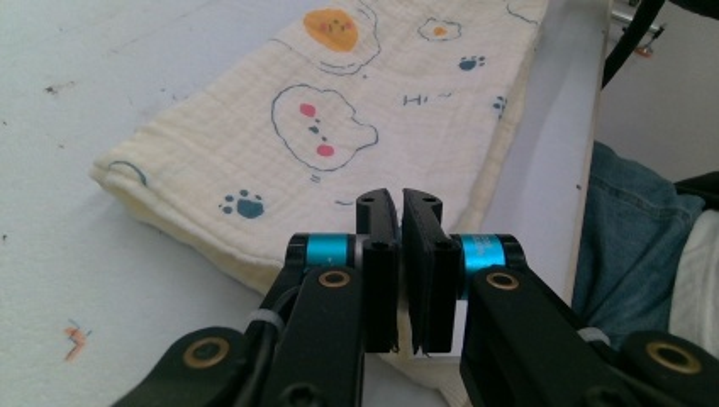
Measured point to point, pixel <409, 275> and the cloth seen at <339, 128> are 117 millimeters apart.
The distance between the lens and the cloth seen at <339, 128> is 191 millimeters.
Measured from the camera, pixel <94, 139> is 169 millimeters away.
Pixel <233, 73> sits 190 millimeters from the camera.
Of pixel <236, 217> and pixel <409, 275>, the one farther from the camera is pixel <236, 217>.
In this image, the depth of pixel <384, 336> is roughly 80 millimeters.
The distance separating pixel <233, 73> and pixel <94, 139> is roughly 72 millimeters.
